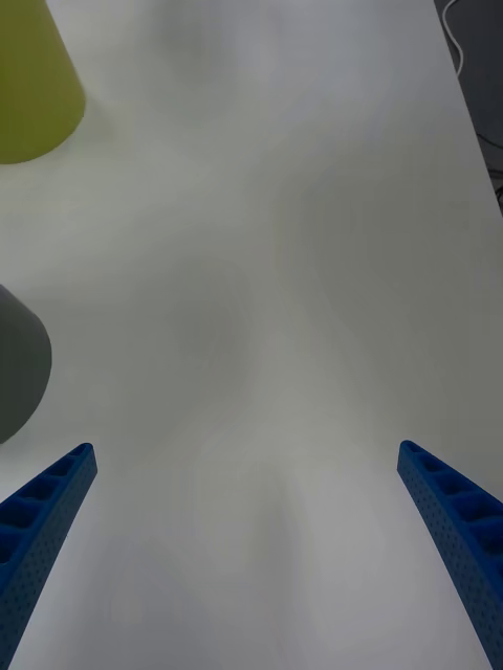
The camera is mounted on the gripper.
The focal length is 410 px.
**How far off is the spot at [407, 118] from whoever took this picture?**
44.5 centimeters

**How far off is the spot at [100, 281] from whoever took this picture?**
41.3 centimeters

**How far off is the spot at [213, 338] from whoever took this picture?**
37.7 centimeters

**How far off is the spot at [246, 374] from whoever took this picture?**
36.2 centimeters

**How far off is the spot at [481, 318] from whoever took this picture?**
35.8 centimeters

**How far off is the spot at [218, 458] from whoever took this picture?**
33.9 centimeters

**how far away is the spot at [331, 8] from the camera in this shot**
52.0 centimeters

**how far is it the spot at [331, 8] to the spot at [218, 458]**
56.5 centimeters

